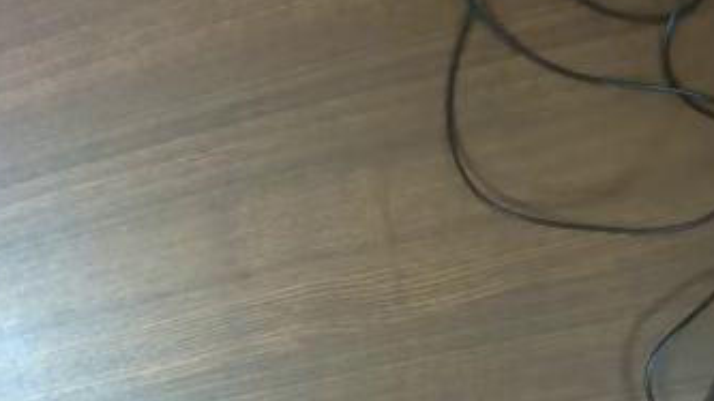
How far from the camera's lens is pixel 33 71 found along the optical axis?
49.1 centimetres

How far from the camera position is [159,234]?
0.462m

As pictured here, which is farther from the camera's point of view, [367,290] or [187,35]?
[187,35]

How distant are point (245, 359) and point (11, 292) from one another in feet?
0.554

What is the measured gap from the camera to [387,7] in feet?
1.543

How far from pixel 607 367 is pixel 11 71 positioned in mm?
444

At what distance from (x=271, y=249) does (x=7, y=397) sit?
0.206m

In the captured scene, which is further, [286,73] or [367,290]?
[286,73]

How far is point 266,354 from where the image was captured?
1.447 ft

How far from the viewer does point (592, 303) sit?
1.392 ft

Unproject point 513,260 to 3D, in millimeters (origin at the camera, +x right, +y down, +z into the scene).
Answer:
(98, 38, 434)

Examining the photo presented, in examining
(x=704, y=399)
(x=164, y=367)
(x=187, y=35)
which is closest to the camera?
(x=704, y=399)

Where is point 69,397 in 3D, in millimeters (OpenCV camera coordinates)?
(-191, 131, 450)

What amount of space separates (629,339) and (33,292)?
1.278ft

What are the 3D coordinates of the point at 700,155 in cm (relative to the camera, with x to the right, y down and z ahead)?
(21.2, -2.7, 43.2)

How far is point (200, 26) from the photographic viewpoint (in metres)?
0.483

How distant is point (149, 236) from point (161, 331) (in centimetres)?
6.3

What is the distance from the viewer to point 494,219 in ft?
1.442

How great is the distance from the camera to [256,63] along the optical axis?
474 mm

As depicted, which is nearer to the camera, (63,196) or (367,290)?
(367,290)

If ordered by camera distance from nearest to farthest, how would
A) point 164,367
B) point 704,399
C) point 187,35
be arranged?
1. point 704,399
2. point 164,367
3. point 187,35

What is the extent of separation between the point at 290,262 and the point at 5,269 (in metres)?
0.198

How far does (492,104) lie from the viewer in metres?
0.452
